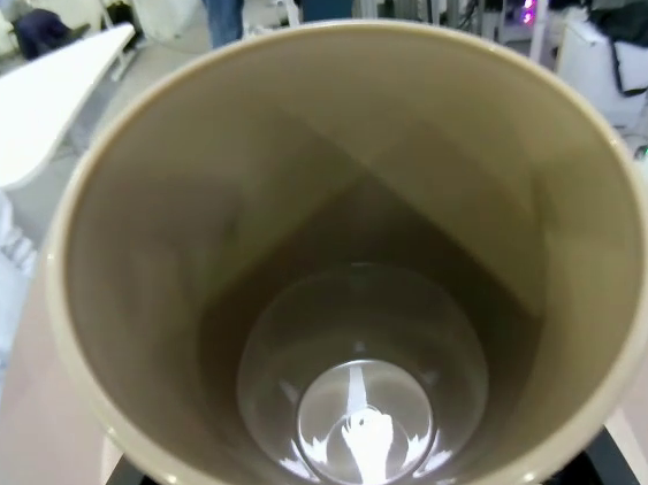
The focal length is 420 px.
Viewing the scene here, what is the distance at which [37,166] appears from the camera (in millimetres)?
541

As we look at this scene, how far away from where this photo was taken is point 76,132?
0.719 m

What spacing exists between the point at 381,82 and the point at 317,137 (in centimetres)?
2.4

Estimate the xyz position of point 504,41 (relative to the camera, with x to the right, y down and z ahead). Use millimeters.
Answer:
(1160, -1292, 2311)

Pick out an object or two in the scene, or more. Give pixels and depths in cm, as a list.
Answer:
- brown tumbler [356, 278]: 14.9 cm

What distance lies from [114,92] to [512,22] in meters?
2.808

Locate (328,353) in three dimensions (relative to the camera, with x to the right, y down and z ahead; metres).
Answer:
(0.002, 0.040, 0.148)

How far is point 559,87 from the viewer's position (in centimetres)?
7.8

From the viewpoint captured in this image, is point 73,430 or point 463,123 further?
point 73,430

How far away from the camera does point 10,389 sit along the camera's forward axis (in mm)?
276

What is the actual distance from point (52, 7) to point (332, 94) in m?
4.292

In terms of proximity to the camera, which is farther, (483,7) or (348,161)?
(483,7)

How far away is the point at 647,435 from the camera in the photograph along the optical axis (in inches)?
7.99

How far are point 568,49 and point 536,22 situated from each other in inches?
8.87

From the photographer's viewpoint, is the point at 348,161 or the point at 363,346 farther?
the point at 363,346

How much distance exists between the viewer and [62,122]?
0.612 meters

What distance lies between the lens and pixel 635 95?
157.9 centimetres

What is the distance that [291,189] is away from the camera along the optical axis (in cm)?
12.3
